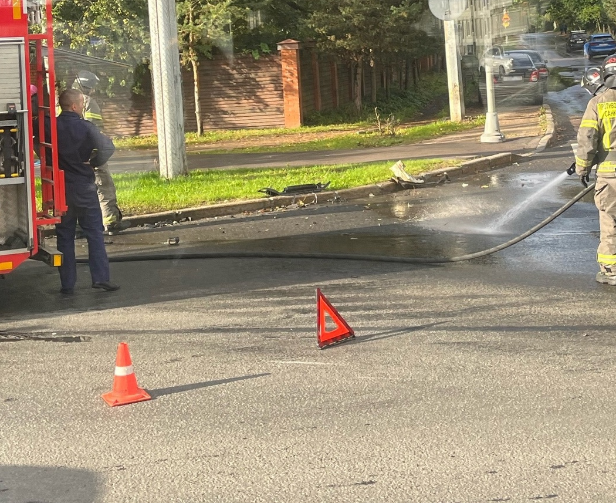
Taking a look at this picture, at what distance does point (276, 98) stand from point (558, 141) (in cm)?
801

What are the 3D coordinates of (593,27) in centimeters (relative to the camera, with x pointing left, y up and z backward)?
(-555, 434, -2090)

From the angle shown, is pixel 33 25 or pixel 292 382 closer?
pixel 292 382

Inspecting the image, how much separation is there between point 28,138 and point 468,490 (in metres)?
5.85

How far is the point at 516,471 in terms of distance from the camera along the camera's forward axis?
16.3 feet

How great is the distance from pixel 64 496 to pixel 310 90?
2228 cm

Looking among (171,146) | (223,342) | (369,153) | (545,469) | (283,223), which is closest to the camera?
(545,469)

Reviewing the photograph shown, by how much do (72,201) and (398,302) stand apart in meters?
3.12

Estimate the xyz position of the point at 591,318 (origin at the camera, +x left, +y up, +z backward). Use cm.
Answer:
(-214, -51, -807)

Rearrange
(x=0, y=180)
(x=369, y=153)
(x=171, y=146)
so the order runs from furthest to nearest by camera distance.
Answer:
1. (x=369, y=153)
2. (x=171, y=146)
3. (x=0, y=180)

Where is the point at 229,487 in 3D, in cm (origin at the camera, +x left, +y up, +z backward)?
(36, -109, -496)

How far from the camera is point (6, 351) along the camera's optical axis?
788 centimetres

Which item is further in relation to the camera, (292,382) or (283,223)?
(283,223)

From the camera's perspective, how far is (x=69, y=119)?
976 cm

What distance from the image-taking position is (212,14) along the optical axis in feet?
84.6

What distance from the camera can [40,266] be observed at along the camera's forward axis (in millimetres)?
11497

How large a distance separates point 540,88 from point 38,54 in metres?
18.0

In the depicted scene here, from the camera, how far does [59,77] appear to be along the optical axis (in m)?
21.1

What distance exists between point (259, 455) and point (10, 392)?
2.13 m

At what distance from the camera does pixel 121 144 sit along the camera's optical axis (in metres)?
22.4

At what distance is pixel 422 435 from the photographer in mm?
5571

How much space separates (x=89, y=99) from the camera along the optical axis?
39.4 feet

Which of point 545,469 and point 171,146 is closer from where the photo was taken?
point 545,469
